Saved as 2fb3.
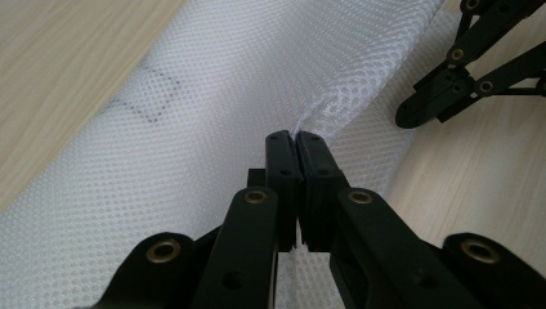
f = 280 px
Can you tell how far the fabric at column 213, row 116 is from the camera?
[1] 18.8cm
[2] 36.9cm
[1]
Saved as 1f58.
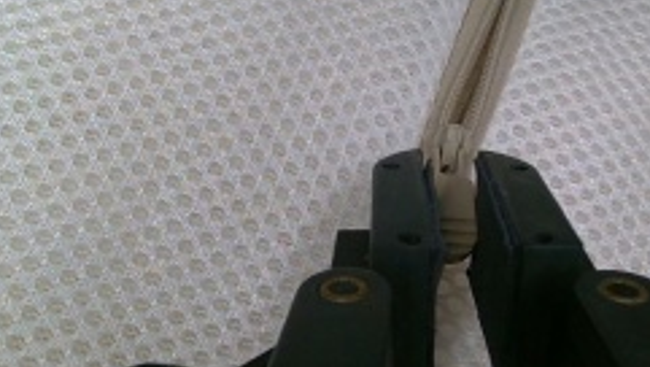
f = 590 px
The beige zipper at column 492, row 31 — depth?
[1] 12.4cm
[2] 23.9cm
[1]
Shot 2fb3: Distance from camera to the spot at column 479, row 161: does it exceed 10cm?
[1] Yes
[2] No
[1]
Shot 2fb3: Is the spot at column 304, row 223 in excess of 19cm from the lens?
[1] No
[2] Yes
[1]
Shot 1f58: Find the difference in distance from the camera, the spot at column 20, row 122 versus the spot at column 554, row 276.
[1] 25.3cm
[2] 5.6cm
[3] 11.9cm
[2]
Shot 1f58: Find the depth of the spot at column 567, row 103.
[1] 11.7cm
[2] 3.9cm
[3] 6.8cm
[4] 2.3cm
[1]
